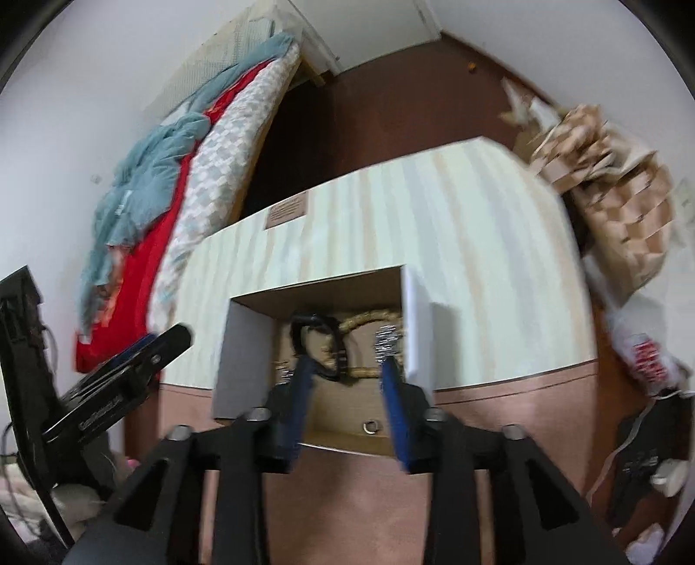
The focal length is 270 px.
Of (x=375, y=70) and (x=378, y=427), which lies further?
(x=375, y=70)

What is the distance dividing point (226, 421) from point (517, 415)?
0.245 meters

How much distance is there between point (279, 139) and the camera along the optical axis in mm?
1493

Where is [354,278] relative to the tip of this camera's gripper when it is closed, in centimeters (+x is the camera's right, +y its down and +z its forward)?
(0.5, -4.8, 6.3)

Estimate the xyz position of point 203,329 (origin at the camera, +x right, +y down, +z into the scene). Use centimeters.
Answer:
(-22.1, 5.3, 37.2)

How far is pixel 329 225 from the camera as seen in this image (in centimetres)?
31.8

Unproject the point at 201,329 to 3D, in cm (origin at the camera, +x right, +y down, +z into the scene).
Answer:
(-22.8, 5.4, 37.6)

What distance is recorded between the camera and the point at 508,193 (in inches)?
8.46

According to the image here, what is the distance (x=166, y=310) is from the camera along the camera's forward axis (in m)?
0.440

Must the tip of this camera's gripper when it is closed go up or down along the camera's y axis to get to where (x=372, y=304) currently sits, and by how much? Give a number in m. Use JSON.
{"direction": "up", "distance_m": 0.029}

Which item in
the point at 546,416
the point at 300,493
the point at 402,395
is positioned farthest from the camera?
the point at 300,493

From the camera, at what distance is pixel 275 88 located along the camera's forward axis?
35.27 inches

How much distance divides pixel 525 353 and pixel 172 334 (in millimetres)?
257

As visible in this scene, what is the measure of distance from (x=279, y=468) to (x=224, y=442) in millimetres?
17

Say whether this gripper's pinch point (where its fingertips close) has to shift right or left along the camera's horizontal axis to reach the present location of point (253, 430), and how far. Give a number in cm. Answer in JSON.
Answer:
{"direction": "left", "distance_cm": 2.7}

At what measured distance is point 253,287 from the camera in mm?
345

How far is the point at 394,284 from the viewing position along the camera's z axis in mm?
196

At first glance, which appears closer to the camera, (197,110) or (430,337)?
(430,337)

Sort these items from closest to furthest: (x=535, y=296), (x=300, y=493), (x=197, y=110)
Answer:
(x=535, y=296), (x=300, y=493), (x=197, y=110)

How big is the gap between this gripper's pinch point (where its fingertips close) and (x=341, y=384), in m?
0.117

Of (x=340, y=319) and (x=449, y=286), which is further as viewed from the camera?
(x=340, y=319)

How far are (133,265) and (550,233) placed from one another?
86.2 cm

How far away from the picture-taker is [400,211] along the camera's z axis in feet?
0.899

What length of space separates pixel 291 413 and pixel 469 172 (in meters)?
0.281

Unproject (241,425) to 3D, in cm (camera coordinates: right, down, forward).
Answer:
(-3.1, 3.8, 6.8)

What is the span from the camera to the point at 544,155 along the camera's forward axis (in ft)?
1.301

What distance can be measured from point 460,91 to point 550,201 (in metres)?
1.232
